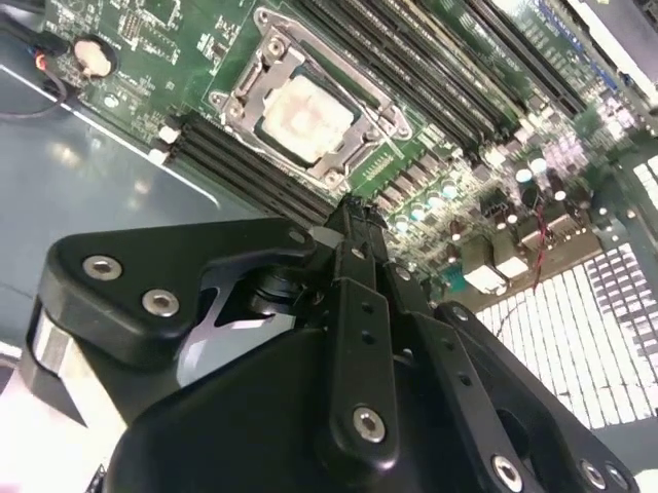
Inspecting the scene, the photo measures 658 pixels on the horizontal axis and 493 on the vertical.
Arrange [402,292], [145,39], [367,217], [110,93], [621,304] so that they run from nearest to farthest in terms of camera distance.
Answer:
[402,292] → [367,217] → [621,304] → [145,39] → [110,93]

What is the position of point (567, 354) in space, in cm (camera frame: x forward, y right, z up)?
(20.6, 12.3, -5.6)

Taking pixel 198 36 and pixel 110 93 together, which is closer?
pixel 198 36

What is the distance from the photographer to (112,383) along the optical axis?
0.065 m

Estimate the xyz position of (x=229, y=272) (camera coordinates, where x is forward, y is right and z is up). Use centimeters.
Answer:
(9.3, -2.2, -0.6)

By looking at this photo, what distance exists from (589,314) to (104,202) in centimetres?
27.1

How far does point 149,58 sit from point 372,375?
225mm

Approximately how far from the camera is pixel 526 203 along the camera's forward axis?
0.233 metres

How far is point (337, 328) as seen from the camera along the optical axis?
8.1cm

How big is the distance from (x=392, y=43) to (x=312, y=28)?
1.57 inches

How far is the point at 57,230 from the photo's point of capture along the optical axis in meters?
0.209

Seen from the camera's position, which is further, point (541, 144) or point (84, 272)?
point (541, 144)

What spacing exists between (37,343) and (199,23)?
186mm

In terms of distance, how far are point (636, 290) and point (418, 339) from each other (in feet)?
0.539

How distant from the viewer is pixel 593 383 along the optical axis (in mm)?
188

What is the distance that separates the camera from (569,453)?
0.253ft

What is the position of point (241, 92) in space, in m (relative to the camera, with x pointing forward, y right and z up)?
(0.224, -0.047, 0.084)

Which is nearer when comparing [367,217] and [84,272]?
[84,272]

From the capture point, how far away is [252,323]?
0.342 feet

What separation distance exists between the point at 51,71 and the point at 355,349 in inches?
10.43

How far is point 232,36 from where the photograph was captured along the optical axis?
20.8 cm

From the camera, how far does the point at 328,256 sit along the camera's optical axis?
0.395ft

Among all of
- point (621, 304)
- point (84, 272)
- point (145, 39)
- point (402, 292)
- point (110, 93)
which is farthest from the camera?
point (110, 93)
